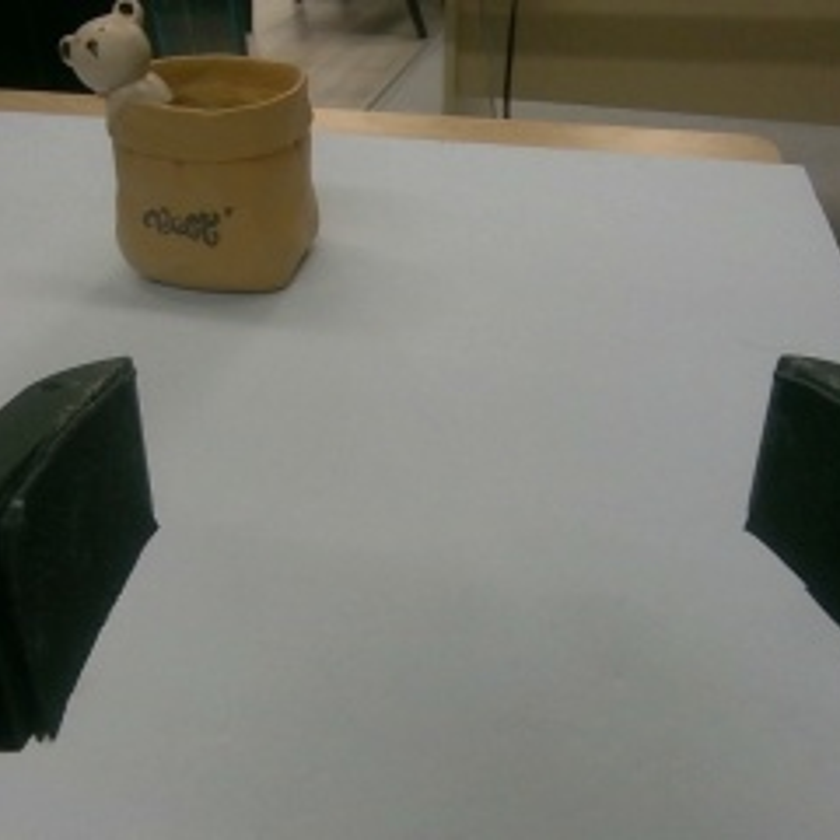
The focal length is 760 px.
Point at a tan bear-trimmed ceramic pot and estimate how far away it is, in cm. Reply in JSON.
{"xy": [215, 197], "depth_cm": 28.8}
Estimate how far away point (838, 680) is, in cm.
17.7
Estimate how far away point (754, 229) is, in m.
0.352
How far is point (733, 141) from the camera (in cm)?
49.0
